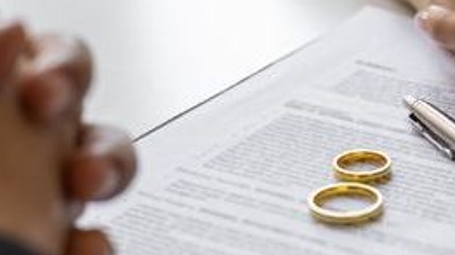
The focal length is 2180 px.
camera-to-gold ring at pixel (346, 214) distance	0.758 m
depth of point (181, 47)	0.937 m
range to point (257, 202)	0.776 m
farther item, point (344, 56) vs point (271, 228)	point (344, 56)
point (344, 56) / the gold ring at pixel (346, 214) distance	0.162 m
